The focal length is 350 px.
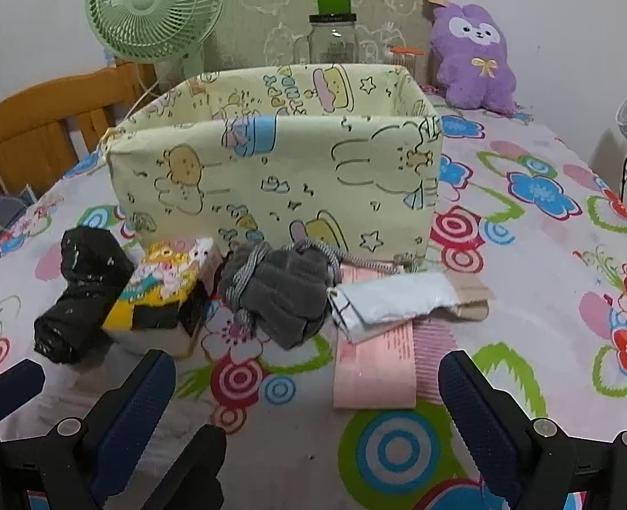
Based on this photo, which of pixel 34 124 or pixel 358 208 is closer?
pixel 358 208

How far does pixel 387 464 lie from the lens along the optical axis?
126mm

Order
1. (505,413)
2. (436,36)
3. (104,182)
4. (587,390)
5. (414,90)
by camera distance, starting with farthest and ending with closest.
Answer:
(436,36), (104,182), (414,90), (587,390), (505,413)

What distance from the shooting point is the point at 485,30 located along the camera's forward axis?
0.431 metres

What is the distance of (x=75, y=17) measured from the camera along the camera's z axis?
1.627ft

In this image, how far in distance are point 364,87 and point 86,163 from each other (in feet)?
1.313

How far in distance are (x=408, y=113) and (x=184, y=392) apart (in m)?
0.209

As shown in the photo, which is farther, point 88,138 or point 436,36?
point 88,138

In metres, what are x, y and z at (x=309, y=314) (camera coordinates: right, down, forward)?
(-0.002, 0.029, 0.168)

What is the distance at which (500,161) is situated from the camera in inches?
12.87

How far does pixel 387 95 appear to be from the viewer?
276 mm

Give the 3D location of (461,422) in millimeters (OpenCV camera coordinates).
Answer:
(45, 51, 90)

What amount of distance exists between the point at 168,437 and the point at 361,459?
0.090m

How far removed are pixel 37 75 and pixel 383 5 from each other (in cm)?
81.7

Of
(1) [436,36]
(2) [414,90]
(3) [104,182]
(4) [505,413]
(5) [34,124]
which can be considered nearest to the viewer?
(4) [505,413]

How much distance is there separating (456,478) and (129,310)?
181mm

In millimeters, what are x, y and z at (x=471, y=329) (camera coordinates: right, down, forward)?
(87, 41, 175)

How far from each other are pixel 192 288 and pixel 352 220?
0.315 ft

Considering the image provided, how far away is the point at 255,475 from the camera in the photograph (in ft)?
0.410

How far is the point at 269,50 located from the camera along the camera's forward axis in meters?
0.575

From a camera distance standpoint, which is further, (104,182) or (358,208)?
(104,182)

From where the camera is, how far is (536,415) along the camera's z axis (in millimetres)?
131

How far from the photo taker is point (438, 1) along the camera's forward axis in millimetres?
457
